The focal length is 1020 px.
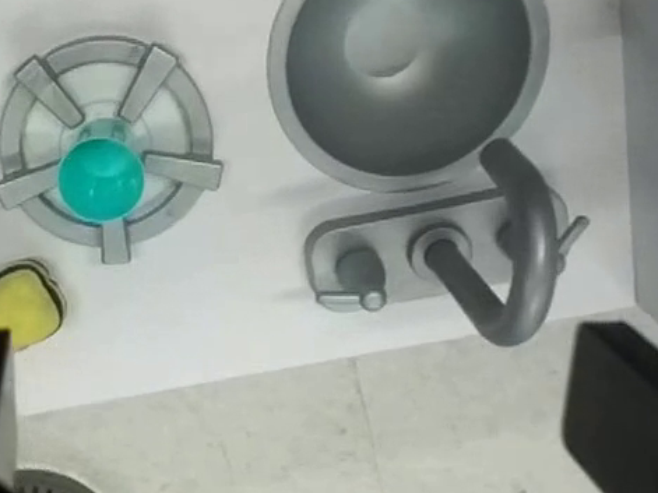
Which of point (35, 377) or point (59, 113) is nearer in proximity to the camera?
point (59, 113)

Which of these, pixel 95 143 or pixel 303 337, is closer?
pixel 95 143

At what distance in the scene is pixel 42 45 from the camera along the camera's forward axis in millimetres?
601

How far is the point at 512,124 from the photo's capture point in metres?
0.651

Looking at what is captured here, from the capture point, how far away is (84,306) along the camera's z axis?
0.663 metres

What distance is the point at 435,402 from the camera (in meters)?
1.242

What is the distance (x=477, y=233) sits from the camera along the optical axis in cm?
67.4

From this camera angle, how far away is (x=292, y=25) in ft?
2.031

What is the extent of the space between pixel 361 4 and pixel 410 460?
0.757 meters

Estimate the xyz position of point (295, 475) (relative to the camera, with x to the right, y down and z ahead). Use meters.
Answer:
(-0.042, 0.277, 1.252)

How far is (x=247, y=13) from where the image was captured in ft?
2.014

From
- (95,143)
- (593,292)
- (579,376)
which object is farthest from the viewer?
(593,292)

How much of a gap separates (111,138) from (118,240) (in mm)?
91

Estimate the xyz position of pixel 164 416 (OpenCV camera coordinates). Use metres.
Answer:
(-0.194, 0.203, 1.202)

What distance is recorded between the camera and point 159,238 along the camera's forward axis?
0.654 m

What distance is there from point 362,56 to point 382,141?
0.054 metres

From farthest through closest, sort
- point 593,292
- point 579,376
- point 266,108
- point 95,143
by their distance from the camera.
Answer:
1. point 593,292
2. point 266,108
3. point 95,143
4. point 579,376

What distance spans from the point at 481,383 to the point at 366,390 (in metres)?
0.130

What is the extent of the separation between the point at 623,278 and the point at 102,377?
1.132ft

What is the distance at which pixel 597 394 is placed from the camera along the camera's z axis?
6.56 inches

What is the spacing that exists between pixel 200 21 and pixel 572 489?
2.915 feet

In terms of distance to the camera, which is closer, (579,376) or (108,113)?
(579,376)

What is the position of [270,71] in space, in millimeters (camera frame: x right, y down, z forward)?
(-36, -106, 627)
